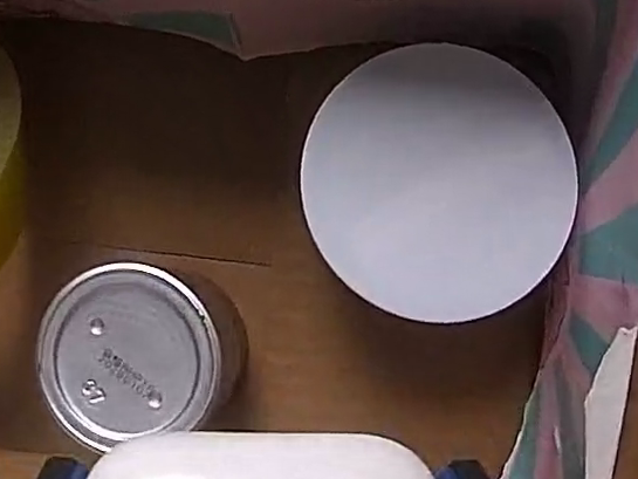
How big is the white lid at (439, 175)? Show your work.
Physical size ≈ 6.8 cm
Endpoints: (439, 43), (439, 322)
Apparent size = 322 − 43 = 279 px
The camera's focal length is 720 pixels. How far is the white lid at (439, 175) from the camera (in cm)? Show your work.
Distance = focal length × physical size / apparent size = 720 × 6.8 / 279 = 17.5 cm
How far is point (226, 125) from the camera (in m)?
0.215
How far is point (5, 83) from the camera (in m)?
0.188
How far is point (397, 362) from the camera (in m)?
0.210
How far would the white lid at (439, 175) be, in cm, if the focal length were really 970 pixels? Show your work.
Distance = focal length × physical size / apparent size = 970 × 6.8 / 279 = 23.6 cm
